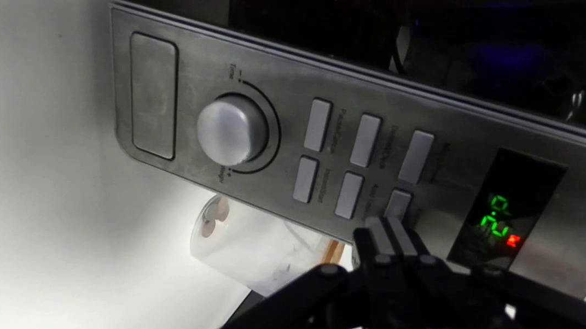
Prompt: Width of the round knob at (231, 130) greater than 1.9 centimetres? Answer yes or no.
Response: yes

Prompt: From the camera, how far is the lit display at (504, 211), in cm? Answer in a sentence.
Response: The depth at the lit display at (504, 211) is 16.4 centimetres.

